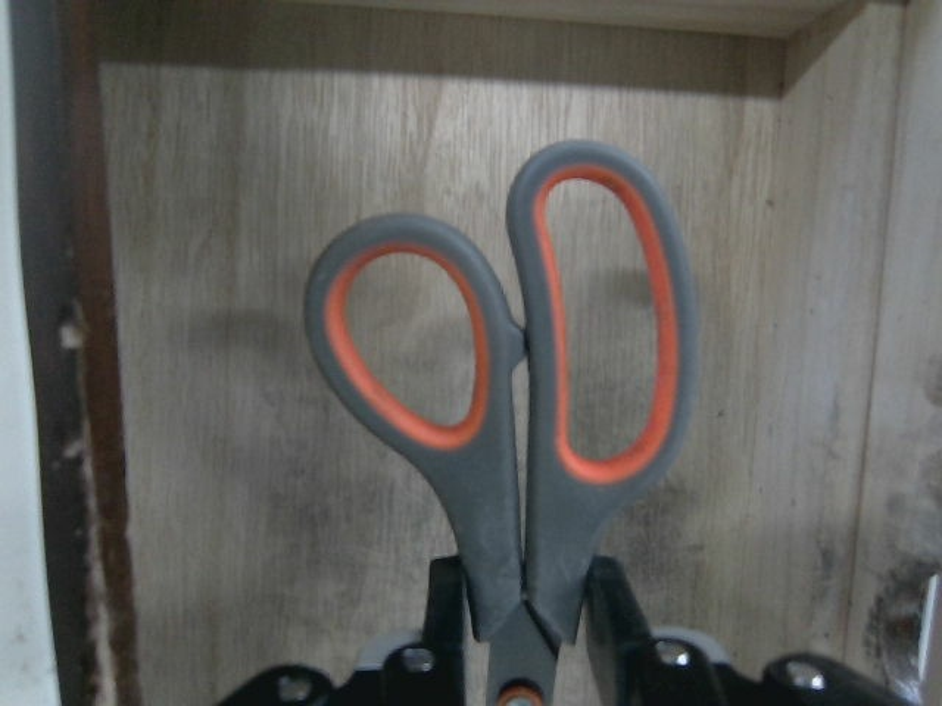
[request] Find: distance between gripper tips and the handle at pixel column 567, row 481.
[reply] 3.7 centimeters from the fingertips.
